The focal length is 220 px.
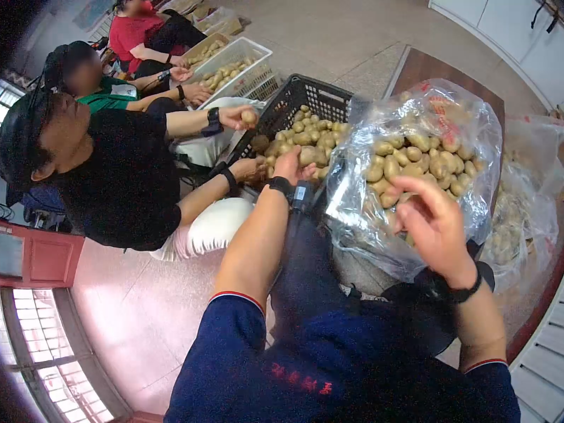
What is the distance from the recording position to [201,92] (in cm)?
82.5

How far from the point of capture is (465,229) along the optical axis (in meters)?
0.420

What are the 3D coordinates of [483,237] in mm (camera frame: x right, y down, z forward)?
(571, 73, 413)

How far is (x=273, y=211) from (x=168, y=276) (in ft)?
3.167

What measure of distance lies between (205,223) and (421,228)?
1.582 feet

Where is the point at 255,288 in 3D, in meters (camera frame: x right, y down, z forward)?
(-0.043, 0.122, 0.329)

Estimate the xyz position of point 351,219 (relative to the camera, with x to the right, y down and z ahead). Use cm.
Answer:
(17.9, 2.0, 53.7)

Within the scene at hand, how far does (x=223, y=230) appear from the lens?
20.10 inches

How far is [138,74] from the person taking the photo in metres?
1.008

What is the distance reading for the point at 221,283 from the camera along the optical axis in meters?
0.328

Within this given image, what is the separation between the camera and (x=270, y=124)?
0.822 metres

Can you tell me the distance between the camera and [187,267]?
1034 mm

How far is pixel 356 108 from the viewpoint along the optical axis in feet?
1.903

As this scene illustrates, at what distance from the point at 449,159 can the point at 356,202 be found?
322 millimetres

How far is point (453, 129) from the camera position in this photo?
44.5 centimetres
